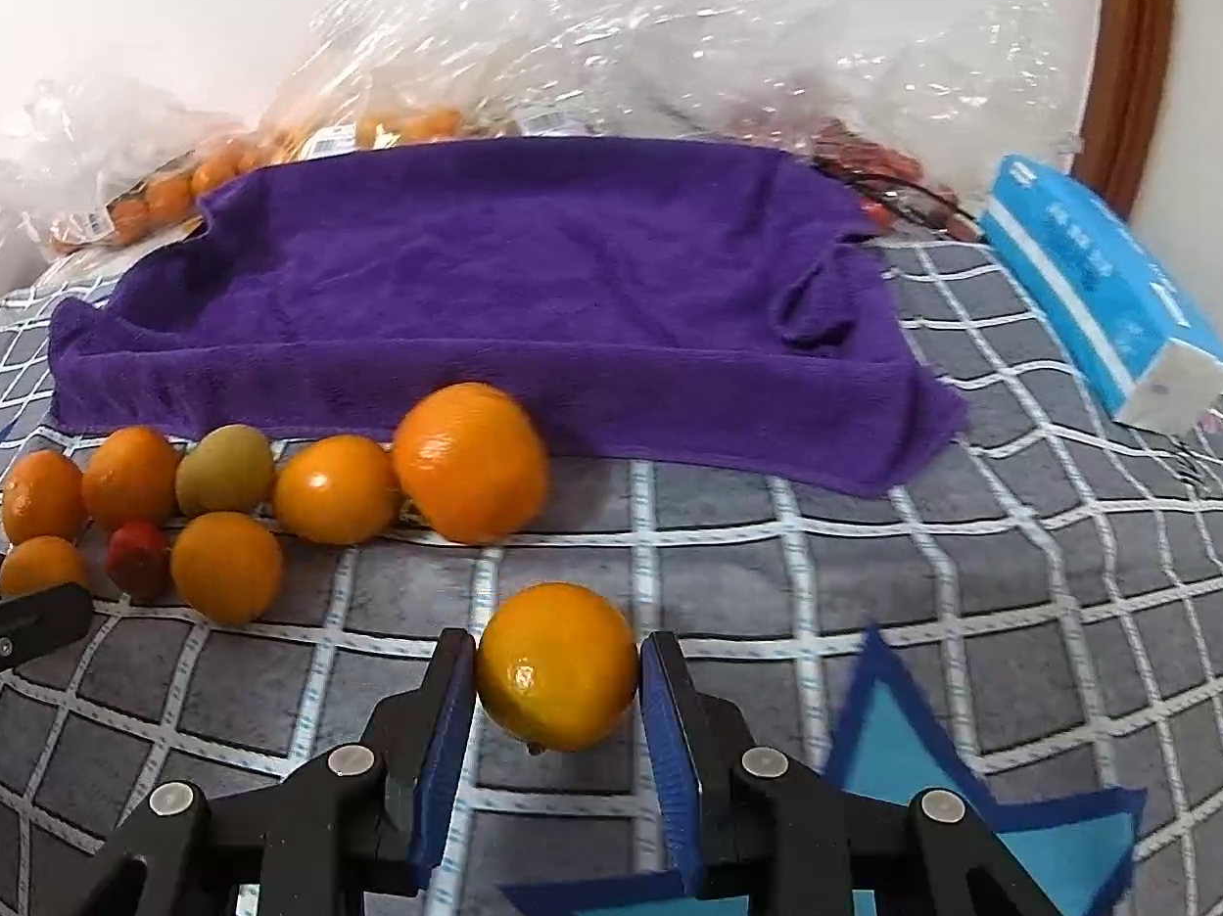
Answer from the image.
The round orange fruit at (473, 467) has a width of 3.7cm.
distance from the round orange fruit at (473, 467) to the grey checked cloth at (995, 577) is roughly 15.1cm
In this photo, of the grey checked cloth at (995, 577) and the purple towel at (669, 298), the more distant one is the purple towel.
